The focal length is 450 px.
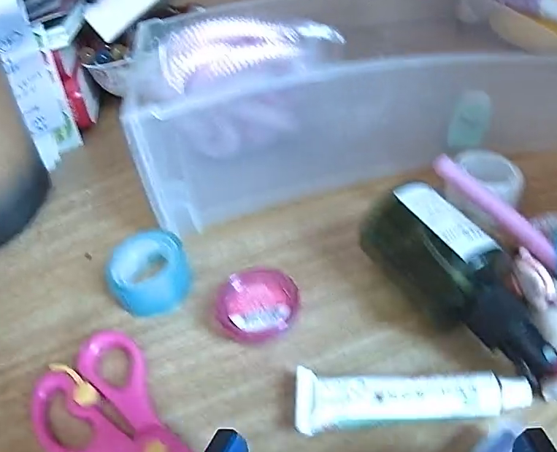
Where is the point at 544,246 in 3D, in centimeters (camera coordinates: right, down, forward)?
(11.0, 0.5, 16.4)

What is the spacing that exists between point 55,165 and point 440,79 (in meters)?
0.281

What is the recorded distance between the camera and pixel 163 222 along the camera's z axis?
219 millimetres

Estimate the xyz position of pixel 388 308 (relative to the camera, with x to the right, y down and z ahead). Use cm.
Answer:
(4.7, 3.5, 18.4)

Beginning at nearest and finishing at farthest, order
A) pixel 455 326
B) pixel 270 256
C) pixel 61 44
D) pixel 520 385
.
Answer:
pixel 520 385
pixel 455 326
pixel 270 256
pixel 61 44

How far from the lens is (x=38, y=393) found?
0.171 metres

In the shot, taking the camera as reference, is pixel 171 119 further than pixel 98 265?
No

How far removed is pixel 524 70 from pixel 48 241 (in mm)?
290

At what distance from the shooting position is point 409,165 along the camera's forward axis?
0.802 ft

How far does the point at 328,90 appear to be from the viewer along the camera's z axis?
0.644ft

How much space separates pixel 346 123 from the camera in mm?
213

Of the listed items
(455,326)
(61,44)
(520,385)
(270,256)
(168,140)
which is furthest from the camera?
(61,44)

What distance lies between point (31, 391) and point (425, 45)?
0.375 metres

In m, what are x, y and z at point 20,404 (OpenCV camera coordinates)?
(-0.128, 0.073, 0.176)

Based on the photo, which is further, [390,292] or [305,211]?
[305,211]

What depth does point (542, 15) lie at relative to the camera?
313mm

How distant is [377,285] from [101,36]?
0.290 m

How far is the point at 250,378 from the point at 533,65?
21.2cm

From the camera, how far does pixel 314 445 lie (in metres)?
0.145

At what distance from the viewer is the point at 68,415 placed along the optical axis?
6.63 inches

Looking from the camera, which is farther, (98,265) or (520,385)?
(98,265)

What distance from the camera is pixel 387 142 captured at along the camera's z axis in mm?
228

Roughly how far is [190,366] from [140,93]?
12.5 centimetres
